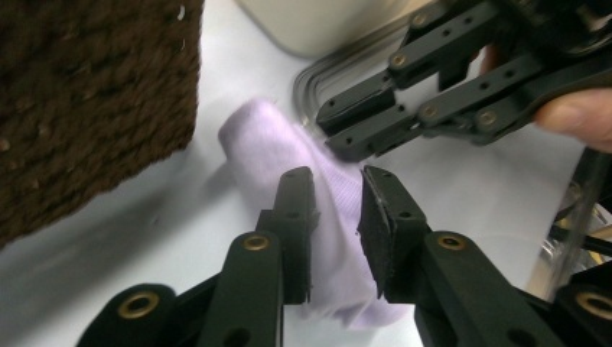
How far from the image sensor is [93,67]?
7.6 centimetres

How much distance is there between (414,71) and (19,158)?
15.0cm

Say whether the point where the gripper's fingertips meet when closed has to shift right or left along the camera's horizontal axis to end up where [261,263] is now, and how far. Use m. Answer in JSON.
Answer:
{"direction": "left", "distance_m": 0.019}

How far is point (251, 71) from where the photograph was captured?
0.179 metres

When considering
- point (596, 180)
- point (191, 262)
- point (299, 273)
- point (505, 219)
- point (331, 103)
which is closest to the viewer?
point (299, 273)

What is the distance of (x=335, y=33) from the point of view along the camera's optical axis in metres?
0.185

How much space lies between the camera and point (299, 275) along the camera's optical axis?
0.220ft

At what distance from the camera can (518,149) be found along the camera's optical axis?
0.787ft

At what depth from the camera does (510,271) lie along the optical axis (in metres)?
0.187

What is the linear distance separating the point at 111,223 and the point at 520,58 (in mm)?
178

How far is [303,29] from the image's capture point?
0.175 m

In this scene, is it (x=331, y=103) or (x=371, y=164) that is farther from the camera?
(x=371, y=164)

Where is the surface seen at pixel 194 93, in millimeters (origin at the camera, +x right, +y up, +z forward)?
(-41, 30, 116)

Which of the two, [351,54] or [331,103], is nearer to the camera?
[331,103]

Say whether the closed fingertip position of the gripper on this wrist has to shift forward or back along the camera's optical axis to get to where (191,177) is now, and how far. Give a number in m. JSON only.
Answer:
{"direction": "forward", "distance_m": 0.031}

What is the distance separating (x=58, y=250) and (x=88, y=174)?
0.033 m

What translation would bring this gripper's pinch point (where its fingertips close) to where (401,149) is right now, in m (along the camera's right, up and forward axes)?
(0.050, 0.021, 0.083)

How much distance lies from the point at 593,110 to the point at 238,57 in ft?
0.546

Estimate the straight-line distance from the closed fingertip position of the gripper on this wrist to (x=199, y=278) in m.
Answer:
0.067

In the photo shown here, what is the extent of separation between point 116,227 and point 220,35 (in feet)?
0.394

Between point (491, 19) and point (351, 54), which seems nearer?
point (491, 19)

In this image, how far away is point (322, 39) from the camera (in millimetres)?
185

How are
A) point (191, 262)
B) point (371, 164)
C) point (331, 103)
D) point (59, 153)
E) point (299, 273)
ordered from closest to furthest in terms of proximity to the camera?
point (299, 273), point (59, 153), point (191, 262), point (331, 103), point (371, 164)

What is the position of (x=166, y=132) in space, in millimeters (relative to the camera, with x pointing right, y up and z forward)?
(-55, 16, 125)

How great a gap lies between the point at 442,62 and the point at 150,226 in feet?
0.488

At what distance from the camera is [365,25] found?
207mm

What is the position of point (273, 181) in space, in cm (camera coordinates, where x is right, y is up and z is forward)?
(-1.1, -0.3, 11.0)
